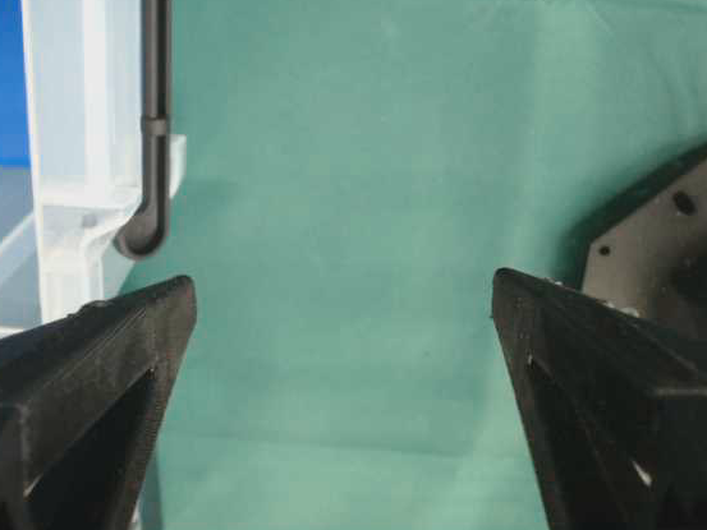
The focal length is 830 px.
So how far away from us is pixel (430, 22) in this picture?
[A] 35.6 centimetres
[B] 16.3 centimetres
[A]
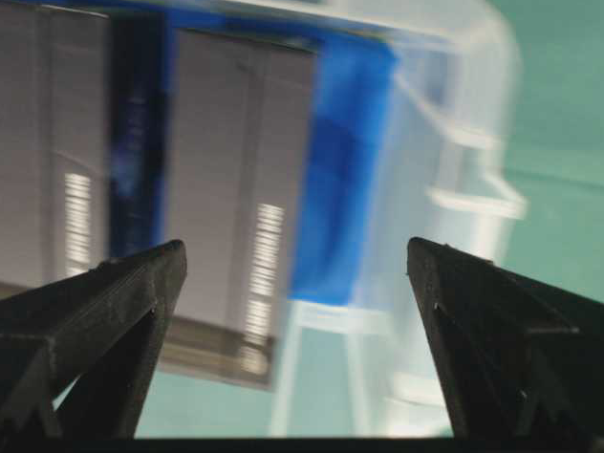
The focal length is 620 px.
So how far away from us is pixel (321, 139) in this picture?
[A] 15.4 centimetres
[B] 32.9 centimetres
[B]
